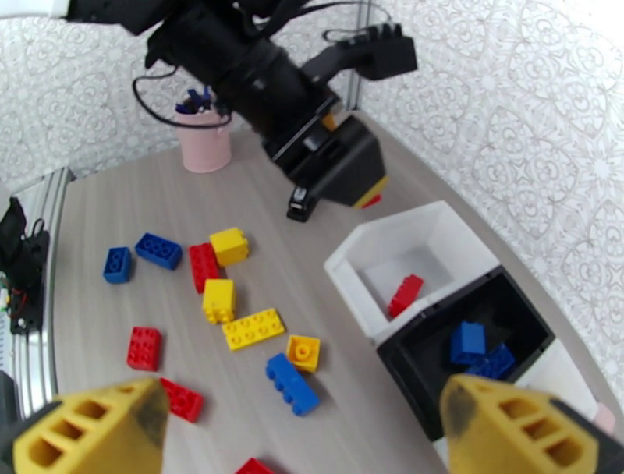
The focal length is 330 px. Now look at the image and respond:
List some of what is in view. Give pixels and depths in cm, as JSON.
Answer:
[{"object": "black tray", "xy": [409, 363], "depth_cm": 29.4}]

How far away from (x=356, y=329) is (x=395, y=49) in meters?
0.30

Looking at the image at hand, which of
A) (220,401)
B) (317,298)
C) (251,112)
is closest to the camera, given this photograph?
(251,112)

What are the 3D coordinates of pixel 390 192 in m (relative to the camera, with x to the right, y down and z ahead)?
(0.139, -0.082, 0.545)

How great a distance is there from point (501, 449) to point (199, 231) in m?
0.46

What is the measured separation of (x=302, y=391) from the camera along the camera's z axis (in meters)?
0.29

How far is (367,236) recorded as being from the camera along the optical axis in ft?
1.24

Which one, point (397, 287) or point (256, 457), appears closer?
point (256, 457)

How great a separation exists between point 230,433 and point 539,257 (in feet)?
1.75

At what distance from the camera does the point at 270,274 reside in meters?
0.41

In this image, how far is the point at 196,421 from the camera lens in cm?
28.0

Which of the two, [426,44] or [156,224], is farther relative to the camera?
[426,44]

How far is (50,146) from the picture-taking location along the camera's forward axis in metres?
0.52

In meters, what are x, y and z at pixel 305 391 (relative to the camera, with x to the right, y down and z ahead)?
(-0.003, 0.143, 0.286)

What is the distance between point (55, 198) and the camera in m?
0.49

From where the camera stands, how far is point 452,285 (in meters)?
0.32

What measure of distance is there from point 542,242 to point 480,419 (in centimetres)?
51.2

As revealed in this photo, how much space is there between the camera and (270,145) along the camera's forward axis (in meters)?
0.22
